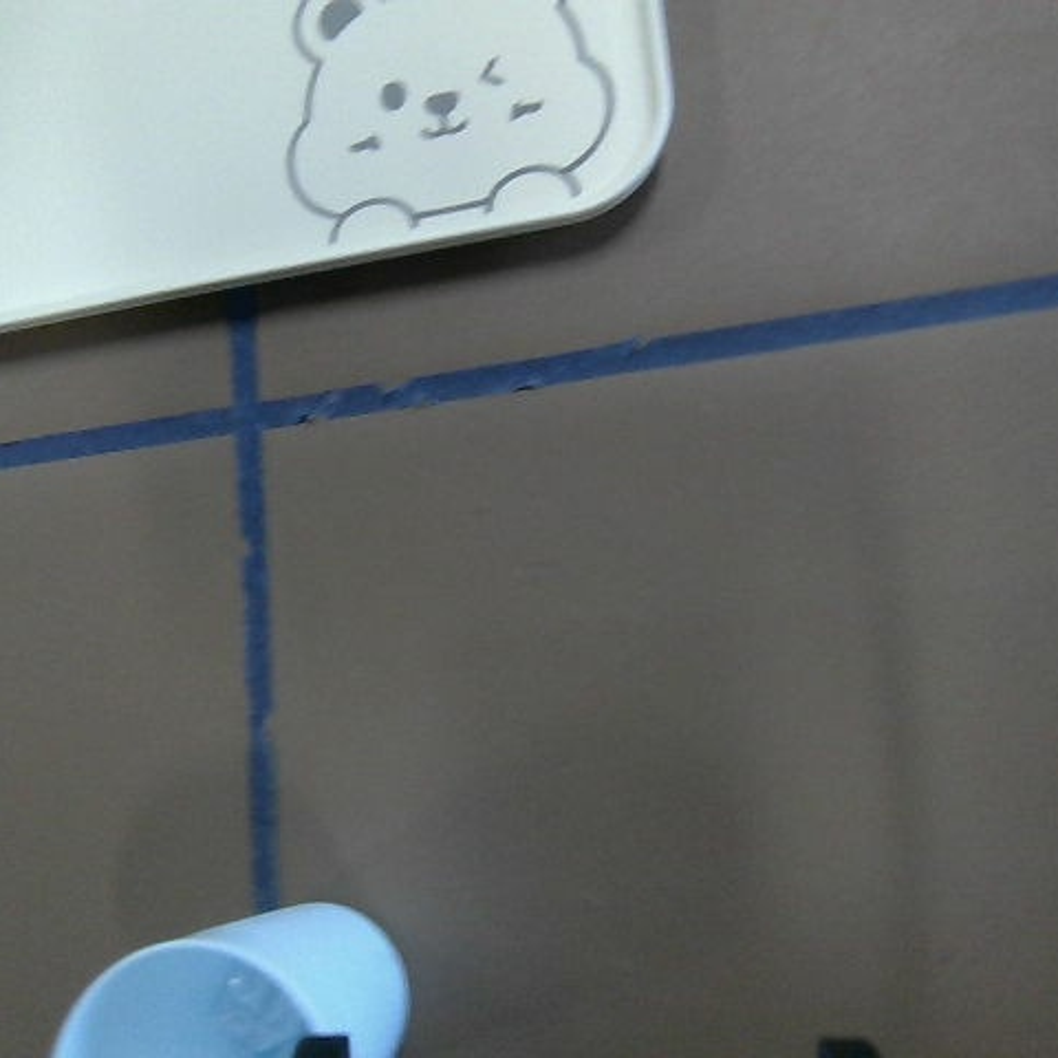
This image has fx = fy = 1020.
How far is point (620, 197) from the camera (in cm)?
32.1
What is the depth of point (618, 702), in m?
0.313
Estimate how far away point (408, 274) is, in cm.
34.3
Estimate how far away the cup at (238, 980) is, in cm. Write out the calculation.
Real span ≈ 9.1 cm
Edge pixels: (95, 980), (406, 980)
Span in the image = 406 − 95 = 311 px
Depth = focal length × real span ÷ span in the image = 1020 × 9.1 ÷ 311 = 29.8 cm
